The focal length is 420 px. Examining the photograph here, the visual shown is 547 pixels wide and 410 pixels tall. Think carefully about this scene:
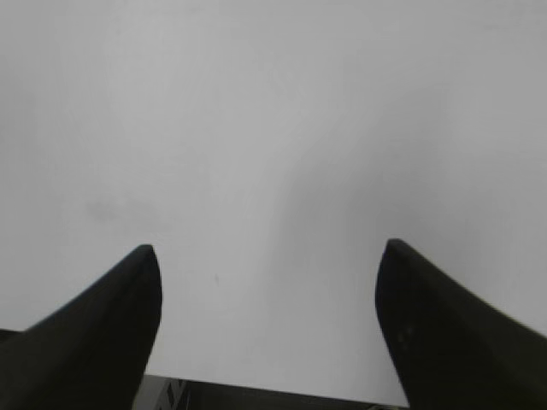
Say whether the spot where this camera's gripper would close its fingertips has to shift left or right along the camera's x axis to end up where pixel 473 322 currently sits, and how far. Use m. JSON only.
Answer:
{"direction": "right", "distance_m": 0.038}

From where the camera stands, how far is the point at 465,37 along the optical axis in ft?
0.93

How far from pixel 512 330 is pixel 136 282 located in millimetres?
79

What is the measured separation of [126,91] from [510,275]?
319 millimetres

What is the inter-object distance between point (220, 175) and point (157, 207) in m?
0.05

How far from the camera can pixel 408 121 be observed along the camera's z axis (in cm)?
29.8

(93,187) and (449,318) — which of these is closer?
(449,318)

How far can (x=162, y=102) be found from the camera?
288mm

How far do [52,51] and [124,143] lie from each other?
0.07 m

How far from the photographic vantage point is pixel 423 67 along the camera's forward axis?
0.29m

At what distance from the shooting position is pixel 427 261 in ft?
0.34

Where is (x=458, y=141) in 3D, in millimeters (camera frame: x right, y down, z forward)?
(132, -34, 303)

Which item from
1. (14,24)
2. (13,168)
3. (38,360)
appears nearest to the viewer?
(38,360)

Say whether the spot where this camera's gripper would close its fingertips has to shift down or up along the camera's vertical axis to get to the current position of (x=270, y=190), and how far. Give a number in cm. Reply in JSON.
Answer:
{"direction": "up", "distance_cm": 2.4}

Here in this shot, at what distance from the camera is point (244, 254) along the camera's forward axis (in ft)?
1.05

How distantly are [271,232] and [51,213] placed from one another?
16.0 centimetres

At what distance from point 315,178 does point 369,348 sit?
0.15 metres

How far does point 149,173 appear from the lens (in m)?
0.30

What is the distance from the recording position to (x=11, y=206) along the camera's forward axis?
303 millimetres

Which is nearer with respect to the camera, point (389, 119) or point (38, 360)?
point (38, 360)

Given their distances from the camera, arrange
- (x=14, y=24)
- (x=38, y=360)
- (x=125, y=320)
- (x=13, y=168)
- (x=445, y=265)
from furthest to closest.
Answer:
(x=445, y=265) > (x=13, y=168) > (x=14, y=24) > (x=125, y=320) > (x=38, y=360)

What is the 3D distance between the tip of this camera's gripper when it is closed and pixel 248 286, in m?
0.21

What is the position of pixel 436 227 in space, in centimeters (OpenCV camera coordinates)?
(12.2, 2.9, 31.9)

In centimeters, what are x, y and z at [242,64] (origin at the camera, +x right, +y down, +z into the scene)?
(-2.2, -8.4, 28.4)

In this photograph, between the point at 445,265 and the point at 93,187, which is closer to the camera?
the point at 93,187

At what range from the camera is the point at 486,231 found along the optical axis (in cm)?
32.2

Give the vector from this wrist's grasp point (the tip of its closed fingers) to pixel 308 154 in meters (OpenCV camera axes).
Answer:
(0.025, -0.051, 0.180)
